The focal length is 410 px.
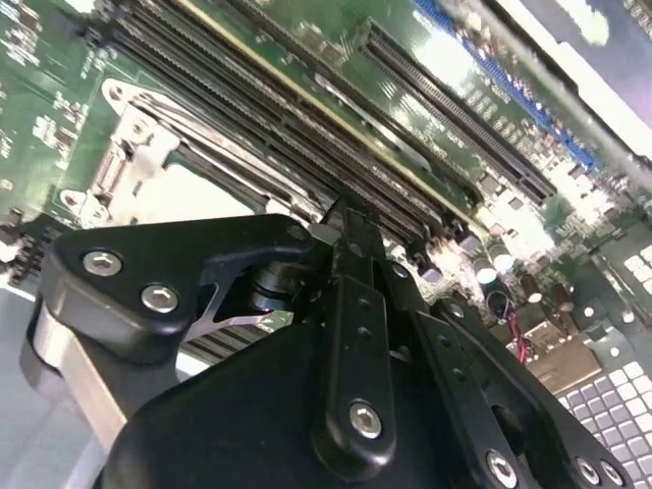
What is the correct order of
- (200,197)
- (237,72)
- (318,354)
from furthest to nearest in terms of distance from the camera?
(200,197) → (237,72) → (318,354)

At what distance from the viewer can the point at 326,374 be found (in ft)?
0.236

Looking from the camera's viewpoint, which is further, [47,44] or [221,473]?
[47,44]

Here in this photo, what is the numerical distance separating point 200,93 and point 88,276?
9.4cm

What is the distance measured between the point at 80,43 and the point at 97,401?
12.6 centimetres

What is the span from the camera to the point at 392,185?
0.158 metres

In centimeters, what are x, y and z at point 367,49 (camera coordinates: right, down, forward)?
(1.3, -5.9, 12.3)

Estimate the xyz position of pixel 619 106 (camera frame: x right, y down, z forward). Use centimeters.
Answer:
(5.2, -2.4, 7.0)

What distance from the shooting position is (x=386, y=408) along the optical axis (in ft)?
0.225

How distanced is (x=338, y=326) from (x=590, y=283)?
0.487 feet

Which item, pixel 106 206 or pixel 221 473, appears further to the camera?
pixel 106 206

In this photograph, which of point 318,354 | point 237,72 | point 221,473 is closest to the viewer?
point 221,473

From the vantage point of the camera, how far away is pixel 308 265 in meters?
0.115

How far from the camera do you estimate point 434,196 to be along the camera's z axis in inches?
6.12

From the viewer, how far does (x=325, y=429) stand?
2.43 inches

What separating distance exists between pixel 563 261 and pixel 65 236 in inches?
7.32

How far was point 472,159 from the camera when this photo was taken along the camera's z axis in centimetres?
15.2

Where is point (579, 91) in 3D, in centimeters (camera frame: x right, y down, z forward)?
(4.4, -2.6, 6.9)

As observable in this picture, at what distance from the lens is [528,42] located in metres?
0.066

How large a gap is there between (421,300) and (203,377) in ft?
0.232

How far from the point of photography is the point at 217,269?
91mm

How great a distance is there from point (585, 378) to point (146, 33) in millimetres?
212

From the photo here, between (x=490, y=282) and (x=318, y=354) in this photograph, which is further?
(x=490, y=282)
